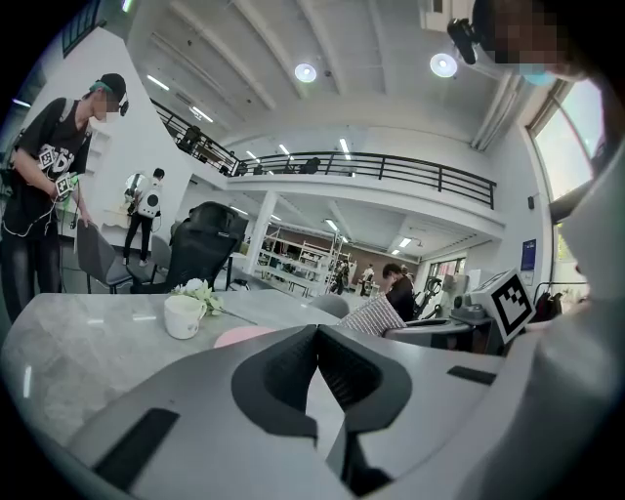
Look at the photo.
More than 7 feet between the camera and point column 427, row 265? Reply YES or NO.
YES.
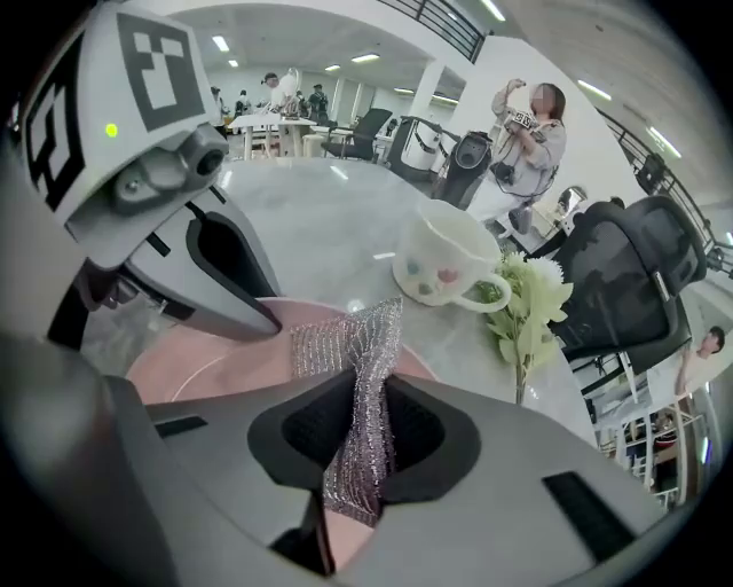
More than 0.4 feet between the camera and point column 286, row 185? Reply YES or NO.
YES.
